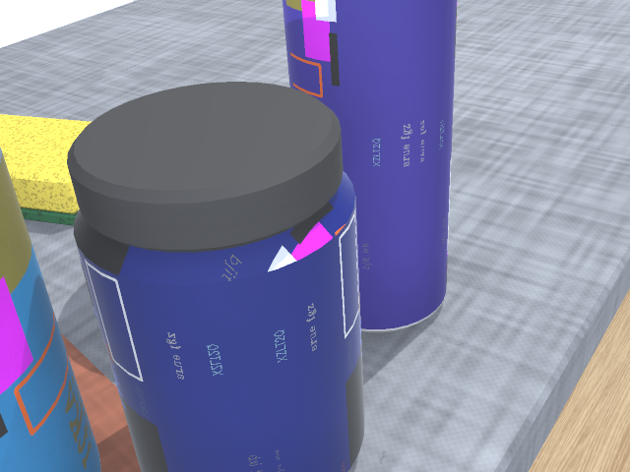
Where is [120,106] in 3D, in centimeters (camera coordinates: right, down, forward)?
(-4.9, -3.3, 18.7)

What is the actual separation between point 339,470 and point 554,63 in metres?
0.368

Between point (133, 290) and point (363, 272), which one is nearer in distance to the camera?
point (133, 290)

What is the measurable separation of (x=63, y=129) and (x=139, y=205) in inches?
10.12

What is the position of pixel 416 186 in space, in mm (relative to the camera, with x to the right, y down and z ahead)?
(32, -16, 236)

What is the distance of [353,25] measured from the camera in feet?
0.674

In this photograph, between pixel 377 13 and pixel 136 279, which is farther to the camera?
pixel 377 13

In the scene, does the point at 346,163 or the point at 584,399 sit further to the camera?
the point at 584,399

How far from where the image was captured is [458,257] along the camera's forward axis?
1.006 ft

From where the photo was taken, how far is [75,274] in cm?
31.4

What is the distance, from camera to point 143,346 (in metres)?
0.168

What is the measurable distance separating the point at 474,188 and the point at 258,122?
0.663 feet

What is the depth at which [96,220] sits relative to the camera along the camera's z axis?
6.27 inches

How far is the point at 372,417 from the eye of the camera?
0.235 metres

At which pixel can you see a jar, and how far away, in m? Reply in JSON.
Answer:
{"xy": [225, 276], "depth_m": 0.155}

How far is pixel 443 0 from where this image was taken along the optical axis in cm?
21.0

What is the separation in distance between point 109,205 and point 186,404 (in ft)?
0.171

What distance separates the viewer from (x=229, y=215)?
0.150 metres
